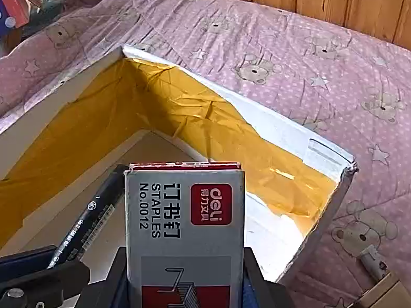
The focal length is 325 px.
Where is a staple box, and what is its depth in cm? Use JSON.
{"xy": [184, 262], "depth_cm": 9.9}
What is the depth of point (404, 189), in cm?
28.6
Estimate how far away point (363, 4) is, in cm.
41.5
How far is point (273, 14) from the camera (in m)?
0.498
